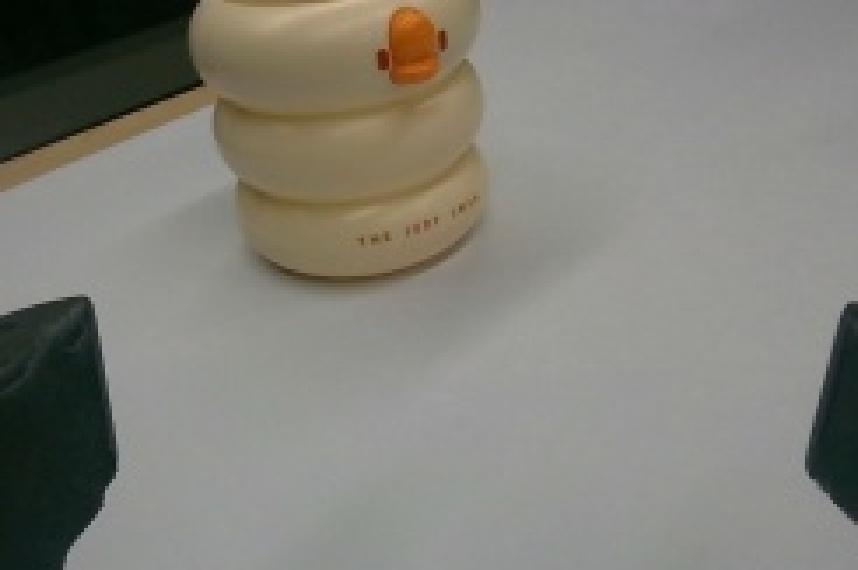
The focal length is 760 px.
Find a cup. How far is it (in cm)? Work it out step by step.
Position in the image: (348, 110)
Edge pixels: (214, 119), (480, 108)
Size in pixels = √((480 - 214)² + (119 - 108)²) = 266 px
Actual size ≈ 9.5 cm
Depth = focal length · actual size / size in pixels = 760 · 9.5 / 266 = 27.1 cm
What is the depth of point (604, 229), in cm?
30.3
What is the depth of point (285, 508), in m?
0.206
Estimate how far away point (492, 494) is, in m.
0.202
